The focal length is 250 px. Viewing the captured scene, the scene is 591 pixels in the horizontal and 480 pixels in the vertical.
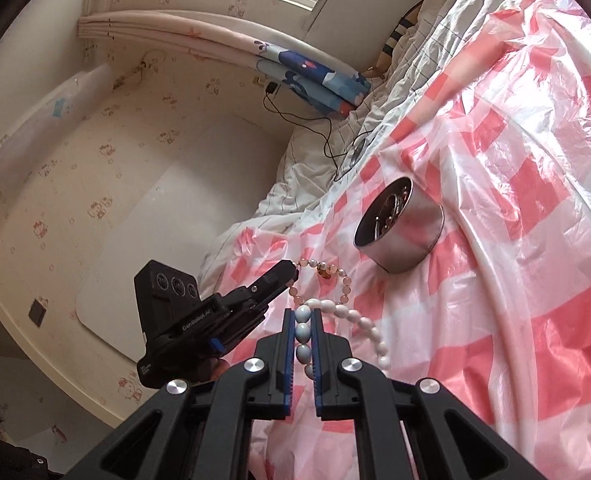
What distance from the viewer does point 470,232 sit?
0.466ft

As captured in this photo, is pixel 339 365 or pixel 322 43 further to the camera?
pixel 322 43

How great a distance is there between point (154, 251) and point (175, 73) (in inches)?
45.57

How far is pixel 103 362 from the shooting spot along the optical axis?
0.608 metres

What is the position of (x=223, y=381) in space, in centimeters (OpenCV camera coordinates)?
(-2.2, 4.2, 6.4)

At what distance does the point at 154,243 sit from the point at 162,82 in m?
1.191

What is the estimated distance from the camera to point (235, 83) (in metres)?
1.170

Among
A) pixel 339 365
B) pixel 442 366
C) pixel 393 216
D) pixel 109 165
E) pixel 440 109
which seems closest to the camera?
pixel 339 365

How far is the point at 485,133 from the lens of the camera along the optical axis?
0.587 ft

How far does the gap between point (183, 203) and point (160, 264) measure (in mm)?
867

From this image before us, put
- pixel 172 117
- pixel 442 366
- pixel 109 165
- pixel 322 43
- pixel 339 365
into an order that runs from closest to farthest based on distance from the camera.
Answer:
pixel 339 365 → pixel 442 366 → pixel 322 43 → pixel 109 165 → pixel 172 117

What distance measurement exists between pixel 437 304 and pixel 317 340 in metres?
0.117

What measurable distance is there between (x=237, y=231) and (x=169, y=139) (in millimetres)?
828

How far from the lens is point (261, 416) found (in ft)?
0.204

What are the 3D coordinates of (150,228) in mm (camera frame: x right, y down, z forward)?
(-593, -54, 897)

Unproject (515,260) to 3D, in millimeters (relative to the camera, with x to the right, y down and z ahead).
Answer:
(133, 10, 107)

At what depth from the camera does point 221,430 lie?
0.146 feet

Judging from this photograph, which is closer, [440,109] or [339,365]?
[339,365]

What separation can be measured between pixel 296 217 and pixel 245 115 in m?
0.893

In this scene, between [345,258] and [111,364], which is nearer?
[345,258]

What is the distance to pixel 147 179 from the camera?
97.7 cm

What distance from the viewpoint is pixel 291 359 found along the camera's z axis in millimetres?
82

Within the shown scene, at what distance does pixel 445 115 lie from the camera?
273 millimetres
